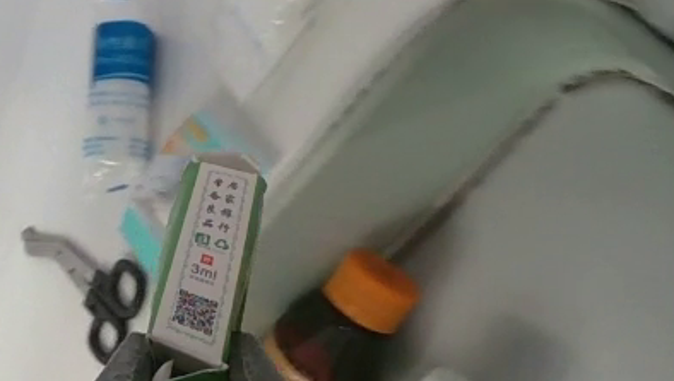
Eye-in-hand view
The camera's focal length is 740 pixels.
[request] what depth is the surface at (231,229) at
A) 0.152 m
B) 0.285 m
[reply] A)
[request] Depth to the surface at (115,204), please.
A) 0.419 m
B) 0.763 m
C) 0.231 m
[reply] A)
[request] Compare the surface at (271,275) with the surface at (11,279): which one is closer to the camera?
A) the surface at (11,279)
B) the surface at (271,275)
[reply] B)
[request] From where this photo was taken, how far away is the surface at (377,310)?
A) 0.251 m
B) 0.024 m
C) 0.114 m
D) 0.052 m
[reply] A)
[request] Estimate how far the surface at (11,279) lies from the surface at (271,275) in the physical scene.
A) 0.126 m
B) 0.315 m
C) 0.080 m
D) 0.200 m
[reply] B)
